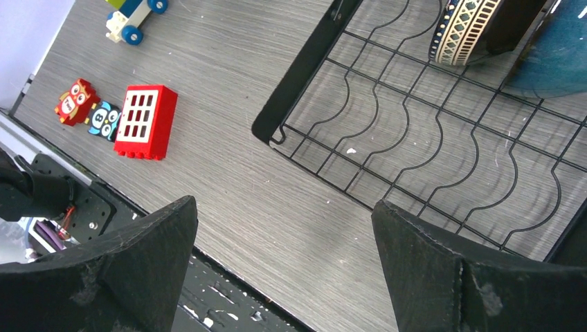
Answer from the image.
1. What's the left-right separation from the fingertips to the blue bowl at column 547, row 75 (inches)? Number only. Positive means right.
7.4
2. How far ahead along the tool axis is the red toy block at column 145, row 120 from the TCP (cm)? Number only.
22.6
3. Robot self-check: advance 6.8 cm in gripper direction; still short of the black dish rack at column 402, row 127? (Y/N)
Y
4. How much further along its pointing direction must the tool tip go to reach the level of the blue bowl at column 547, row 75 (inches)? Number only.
4.2
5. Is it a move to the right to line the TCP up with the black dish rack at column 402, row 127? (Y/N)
Y
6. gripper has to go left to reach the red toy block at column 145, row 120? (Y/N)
Y
